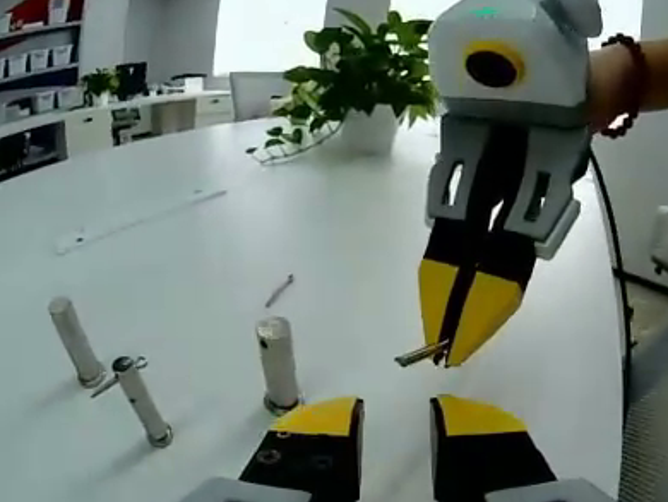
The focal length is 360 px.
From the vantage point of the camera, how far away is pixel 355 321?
0.978 feet

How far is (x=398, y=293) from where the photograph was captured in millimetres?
337

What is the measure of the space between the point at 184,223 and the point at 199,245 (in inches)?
2.87

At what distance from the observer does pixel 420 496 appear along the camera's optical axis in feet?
0.524

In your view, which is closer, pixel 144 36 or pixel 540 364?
pixel 540 364

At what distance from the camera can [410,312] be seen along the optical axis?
31.1cm

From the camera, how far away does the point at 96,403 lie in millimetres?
195

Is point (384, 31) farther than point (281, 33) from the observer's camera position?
No

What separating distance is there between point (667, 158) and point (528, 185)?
237.7 centimetres

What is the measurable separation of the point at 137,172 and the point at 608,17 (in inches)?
100.87

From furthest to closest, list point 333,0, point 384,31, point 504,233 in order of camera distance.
point 333,0, point 384,31, point 504,233

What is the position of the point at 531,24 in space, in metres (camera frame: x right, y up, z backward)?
(0.070, 0.085, -0.101)

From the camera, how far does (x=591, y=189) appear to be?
0.787 meters

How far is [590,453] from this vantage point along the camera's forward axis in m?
0.165

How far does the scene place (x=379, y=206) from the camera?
1.779 feet

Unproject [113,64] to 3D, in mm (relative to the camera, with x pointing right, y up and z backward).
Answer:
(-3294, 2582, -4017)

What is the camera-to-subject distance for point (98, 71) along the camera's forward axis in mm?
2465

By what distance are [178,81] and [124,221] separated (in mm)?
3724

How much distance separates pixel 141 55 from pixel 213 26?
1.523 metres

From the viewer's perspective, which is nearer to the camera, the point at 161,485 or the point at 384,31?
the point at 161,485

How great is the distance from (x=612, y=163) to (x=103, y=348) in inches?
98.08

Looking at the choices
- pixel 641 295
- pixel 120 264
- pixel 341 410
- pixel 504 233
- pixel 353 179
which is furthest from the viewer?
pixel 641 295

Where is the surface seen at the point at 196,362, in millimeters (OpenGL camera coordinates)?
(-103, -81, -245)
